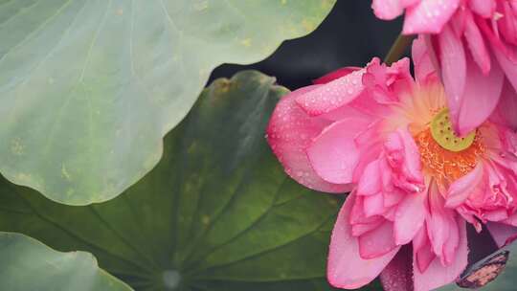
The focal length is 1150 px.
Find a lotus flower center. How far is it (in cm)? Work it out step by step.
Position in the image: (447, 149)
Edges: (427, 127), (467, 172)
Span in pixels = √((467 - 427)² + (172 - 127)²) = 60 px
Physical span ≈ 3.4 cm
Depth = focal length × physical span / span in pixels = 1150 × 3.4 / 60 = 65.2 cm
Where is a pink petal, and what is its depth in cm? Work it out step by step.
Position in the image: (297, 141)
Edges: (281, 99), (317, 190)
Span in pixels = √((317 - 281)² + (190 - 99)²) = 98 px
Physical span ≈ 5.4 cm
Depth = focal length × physical span / span in pixels = 1150 × 5.4 / 98 = 63.4 cm
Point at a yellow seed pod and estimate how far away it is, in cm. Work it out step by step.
Position in the image: (448, 133)
Edges: (433, 119), (466, 148)
Span in pixels = √((466 - 433)² + (148 - 119)²) = 44 px
Physical span ≈ 2.5 cm
Depth = focal length × physical span / span in pixels = 1150 × 2.5 / 44 = 65.3 cm
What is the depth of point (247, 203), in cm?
72.8
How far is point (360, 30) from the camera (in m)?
0.846
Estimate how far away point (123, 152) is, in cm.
63.1
